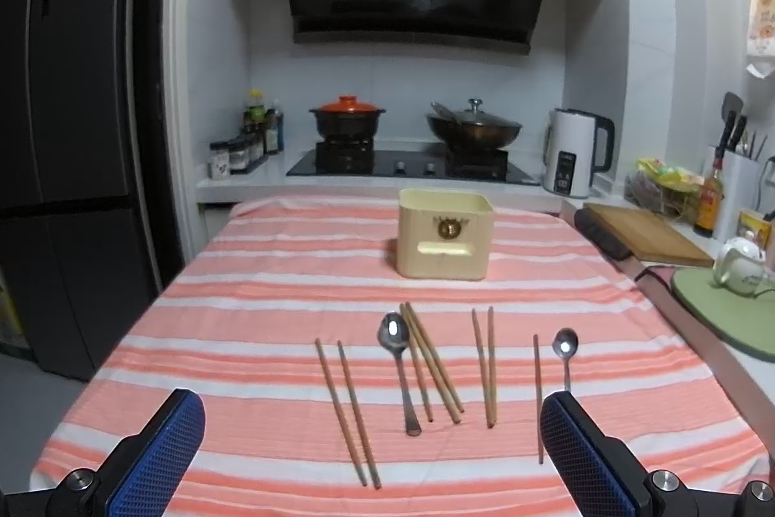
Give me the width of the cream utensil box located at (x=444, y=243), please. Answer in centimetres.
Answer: Looks like 16.0 centimetres.
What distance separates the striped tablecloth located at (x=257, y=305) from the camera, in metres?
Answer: It's 0.609 metres away.
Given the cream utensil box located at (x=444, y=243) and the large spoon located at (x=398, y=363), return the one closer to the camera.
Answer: The large spoon.
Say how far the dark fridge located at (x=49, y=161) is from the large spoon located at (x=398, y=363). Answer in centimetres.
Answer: I'd say 127.2 centimetres.
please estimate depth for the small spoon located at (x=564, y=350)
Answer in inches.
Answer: It's 19.7 inches away.
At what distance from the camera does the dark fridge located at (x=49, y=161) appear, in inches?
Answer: 37.7 inches.
